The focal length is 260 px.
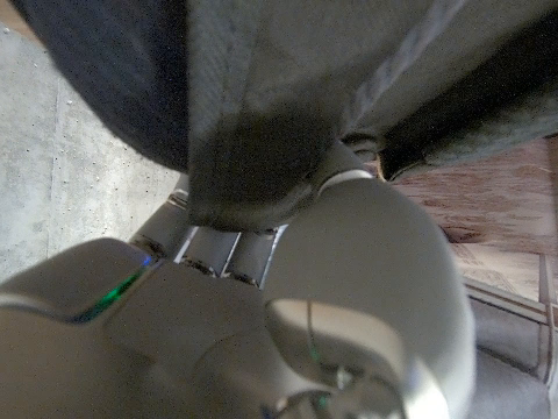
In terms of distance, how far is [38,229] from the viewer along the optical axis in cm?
31.1

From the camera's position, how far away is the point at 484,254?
12.70 inches

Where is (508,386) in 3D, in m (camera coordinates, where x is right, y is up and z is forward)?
(0.259, -0.185, 0.292)

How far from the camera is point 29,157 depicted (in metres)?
0.30

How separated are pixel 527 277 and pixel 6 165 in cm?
59.6

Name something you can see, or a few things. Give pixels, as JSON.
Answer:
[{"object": "backpack", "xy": [255, 151]}]

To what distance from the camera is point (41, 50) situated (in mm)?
304

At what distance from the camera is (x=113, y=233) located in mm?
427

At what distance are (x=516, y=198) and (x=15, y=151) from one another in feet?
1.94

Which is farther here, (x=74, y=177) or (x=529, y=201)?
(x=74, y=177)

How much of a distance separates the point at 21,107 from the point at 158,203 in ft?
0.90

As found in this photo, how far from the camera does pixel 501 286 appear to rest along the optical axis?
0.31 metres

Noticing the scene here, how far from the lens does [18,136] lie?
28.5 centimetres

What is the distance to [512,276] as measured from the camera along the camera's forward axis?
30.7 cm

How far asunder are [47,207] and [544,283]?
0.60 meters

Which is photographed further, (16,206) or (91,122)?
(91,122)

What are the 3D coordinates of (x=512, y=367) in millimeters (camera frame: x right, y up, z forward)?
(264, -165, 294)
